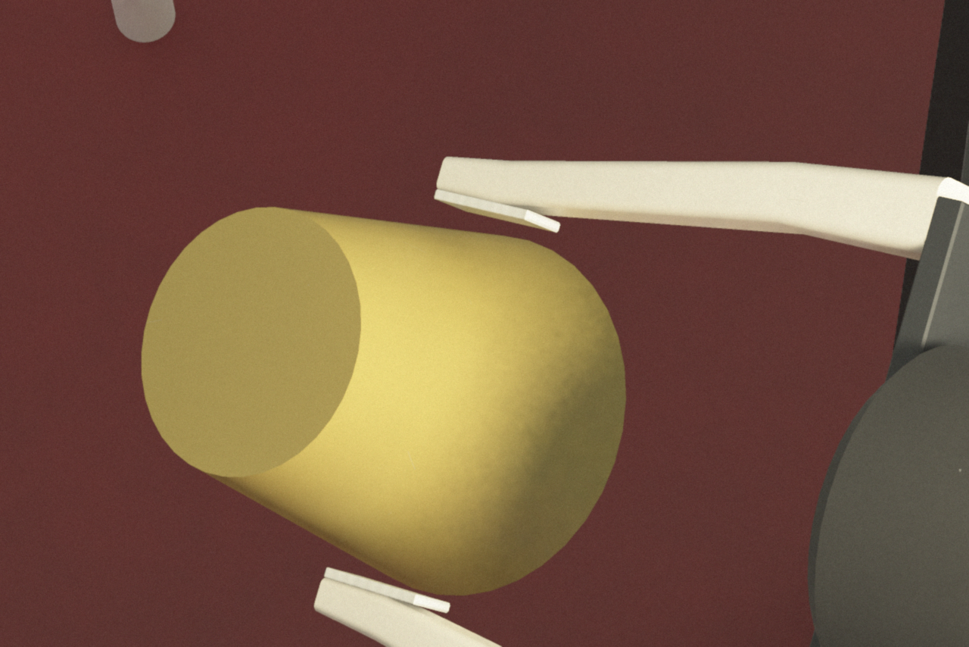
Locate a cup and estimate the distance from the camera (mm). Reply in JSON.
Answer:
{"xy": [391, 388], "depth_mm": 815}

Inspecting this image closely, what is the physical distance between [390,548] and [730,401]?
3.432 feet

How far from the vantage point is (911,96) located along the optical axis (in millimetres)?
1949

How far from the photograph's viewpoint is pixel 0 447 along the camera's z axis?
1891 mm

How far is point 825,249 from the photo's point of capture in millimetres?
1919

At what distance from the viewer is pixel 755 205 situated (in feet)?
2.626

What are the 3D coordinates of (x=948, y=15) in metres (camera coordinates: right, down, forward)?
(0.150, -0.100, 1.365)

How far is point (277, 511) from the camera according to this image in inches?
33.10

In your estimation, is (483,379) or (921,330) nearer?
(921,330)

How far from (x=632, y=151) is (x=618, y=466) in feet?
0.513

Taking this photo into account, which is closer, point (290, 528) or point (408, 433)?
point (408, 433)

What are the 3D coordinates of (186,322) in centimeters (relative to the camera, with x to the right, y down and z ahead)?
(-5.9, 0.0, 83.3)

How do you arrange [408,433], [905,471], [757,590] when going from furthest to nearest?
[757,590] → [408,433] → [905,471]

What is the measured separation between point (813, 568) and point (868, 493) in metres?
0.018

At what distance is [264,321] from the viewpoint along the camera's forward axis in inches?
32.35

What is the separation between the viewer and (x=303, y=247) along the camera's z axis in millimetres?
820

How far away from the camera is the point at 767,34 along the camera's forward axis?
1.964 meters

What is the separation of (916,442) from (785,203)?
0.237 feet
